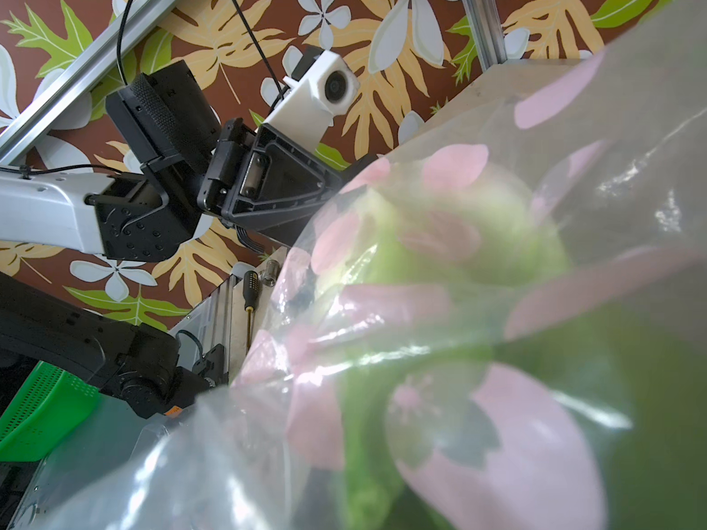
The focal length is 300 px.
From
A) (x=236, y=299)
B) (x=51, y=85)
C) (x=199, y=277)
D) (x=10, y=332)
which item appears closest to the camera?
(x=10, y=332)

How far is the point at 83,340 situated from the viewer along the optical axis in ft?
1.14

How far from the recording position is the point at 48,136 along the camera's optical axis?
486 mm

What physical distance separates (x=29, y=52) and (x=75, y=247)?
1.302ft

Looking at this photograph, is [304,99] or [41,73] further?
[41,73]

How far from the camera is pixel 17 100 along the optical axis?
17.82 inches

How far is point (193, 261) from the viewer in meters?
0.67

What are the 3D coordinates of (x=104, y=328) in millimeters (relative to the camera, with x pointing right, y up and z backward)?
(-313, -74, -371)

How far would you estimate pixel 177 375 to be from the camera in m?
0.43

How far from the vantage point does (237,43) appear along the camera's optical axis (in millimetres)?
509

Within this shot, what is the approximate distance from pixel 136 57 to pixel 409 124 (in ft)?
1.70

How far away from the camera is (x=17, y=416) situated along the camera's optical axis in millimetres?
716

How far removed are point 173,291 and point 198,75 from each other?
42.9 cm

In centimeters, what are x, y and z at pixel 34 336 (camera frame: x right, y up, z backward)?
(-34.8, -7.2, -32.0)

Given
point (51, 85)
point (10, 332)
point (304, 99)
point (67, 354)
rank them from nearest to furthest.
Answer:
1. point (304, 99)
2. point (10, 332)
3. point (67, 354)
4. point (51, 85)

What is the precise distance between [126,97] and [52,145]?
43.2 centimetres

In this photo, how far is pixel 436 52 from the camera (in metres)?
0.62

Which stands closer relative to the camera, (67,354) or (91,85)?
(67,354)

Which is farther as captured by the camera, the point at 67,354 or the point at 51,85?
the point at 51,85

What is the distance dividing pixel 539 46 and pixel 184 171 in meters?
0.64

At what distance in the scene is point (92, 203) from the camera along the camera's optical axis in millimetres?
251

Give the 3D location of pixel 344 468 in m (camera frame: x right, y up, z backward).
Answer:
(-0.003, -0.066, -0.105)

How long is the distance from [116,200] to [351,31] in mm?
502
